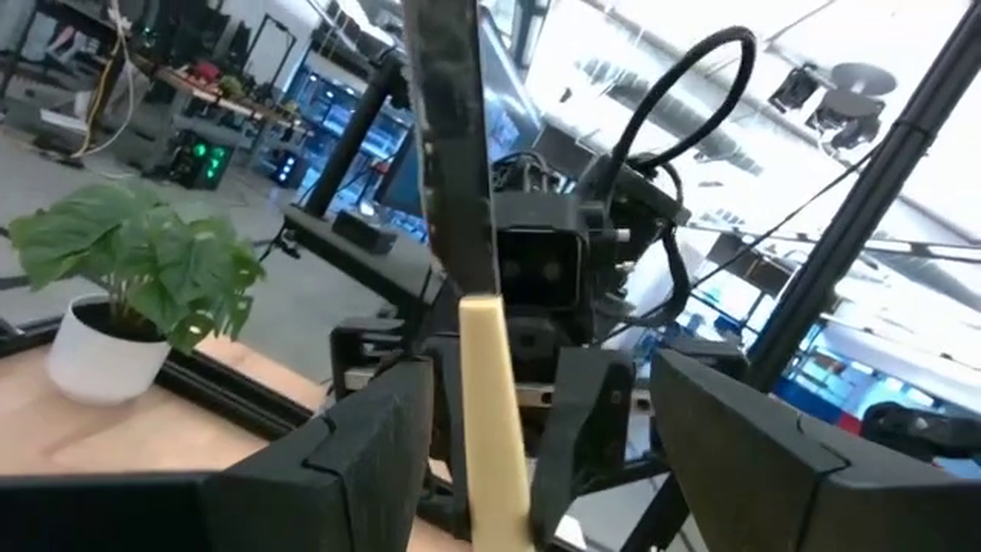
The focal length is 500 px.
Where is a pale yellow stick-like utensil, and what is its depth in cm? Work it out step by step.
Position in the image: (492, 422)
Edge pixels: (464, 426), (518, 422)
Apparent size = √((518 − 464)² + (426 − 422)²) = 54 px
True size ≈ 1.3 cm
Depth = focal length × true size / apparent size = 500 × 1.3 / 54 = 12.0 cm
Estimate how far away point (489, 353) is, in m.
0.116
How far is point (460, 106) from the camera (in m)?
0.108
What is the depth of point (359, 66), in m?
5.122
